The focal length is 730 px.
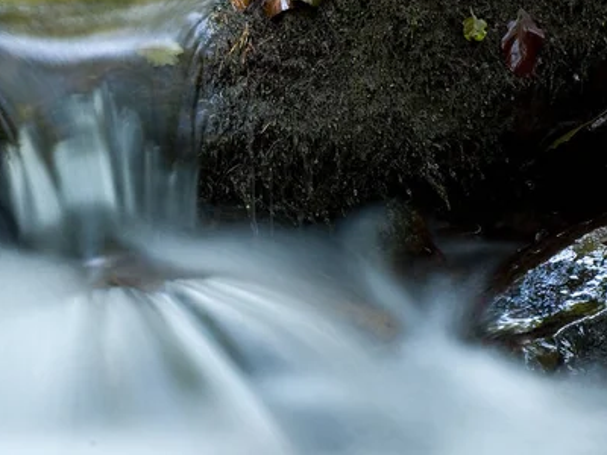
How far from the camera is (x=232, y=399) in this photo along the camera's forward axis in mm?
2998

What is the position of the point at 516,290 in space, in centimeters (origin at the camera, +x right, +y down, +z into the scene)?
(98, 29, 334)

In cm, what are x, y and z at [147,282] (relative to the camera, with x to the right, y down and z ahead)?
(-77, 27, 357)

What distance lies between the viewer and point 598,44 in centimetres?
381

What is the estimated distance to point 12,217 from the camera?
363 cm

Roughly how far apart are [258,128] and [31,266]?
130cm

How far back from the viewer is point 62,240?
3737 millimetres

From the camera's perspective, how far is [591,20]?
148 inches

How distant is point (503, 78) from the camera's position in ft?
12.0

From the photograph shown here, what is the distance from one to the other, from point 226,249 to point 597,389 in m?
1.90

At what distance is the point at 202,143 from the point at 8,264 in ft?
3.64

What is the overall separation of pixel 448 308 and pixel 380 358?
0.47m

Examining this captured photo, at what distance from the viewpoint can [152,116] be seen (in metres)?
3.77

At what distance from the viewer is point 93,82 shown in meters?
3.84

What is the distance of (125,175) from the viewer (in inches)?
152

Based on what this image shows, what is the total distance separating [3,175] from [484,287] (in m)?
2.44

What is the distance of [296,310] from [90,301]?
0.98 meters

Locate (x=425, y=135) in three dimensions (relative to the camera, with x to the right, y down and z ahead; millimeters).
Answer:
(605, -454, 3625)
